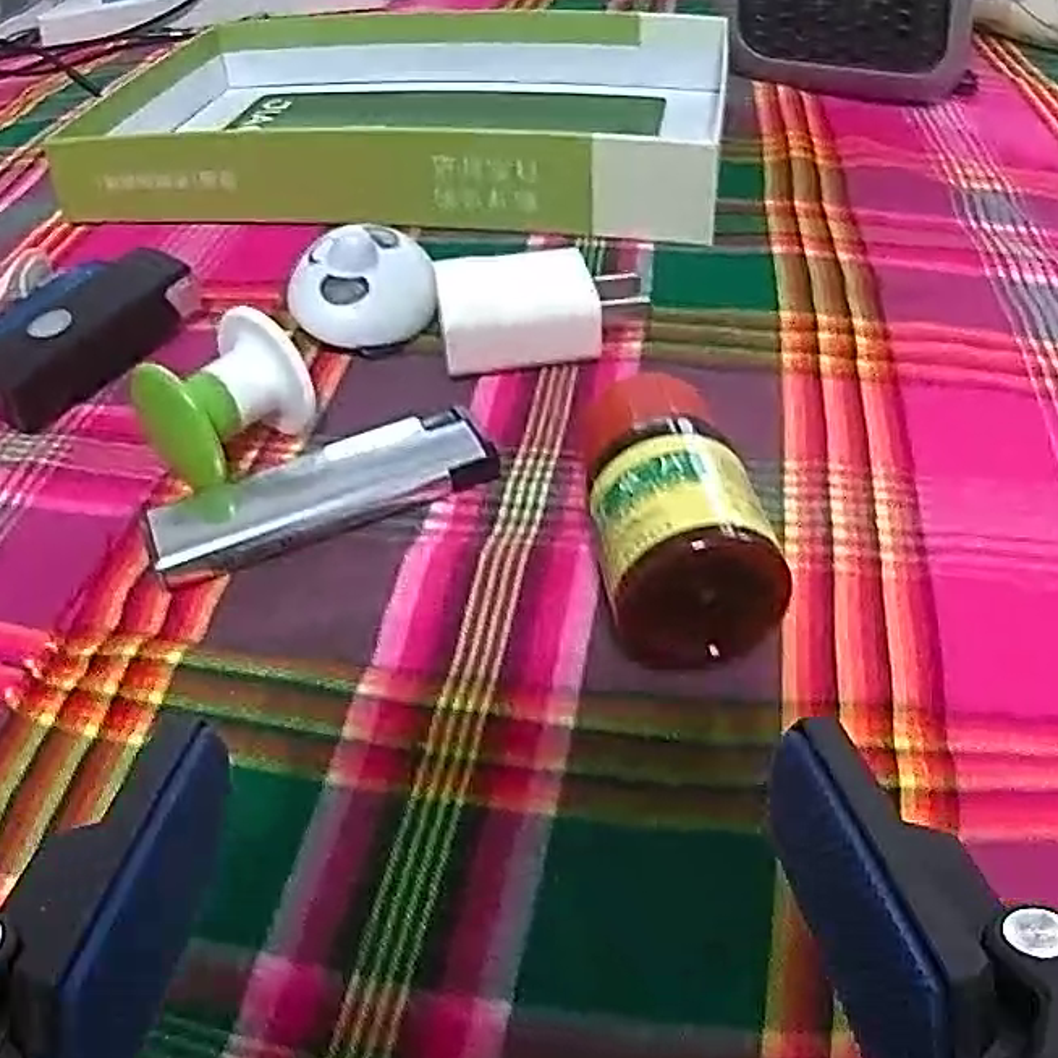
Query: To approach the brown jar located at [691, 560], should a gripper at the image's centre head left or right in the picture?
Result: right
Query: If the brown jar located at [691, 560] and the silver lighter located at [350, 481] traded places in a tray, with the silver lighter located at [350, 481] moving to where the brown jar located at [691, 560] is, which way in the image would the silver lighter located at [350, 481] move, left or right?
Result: right
